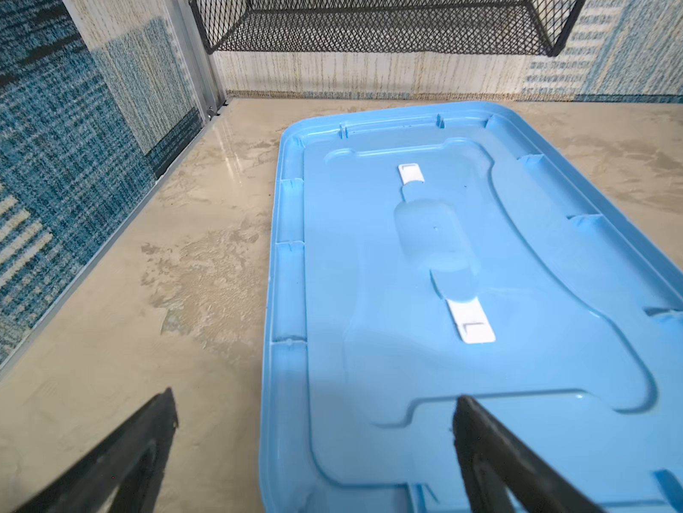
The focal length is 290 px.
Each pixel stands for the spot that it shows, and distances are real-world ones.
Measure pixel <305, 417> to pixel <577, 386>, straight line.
approximately 14.1 cm

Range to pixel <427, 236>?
approximately 22.5 cm

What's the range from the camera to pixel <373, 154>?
approximately 29.2 cm

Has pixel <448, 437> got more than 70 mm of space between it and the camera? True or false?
true

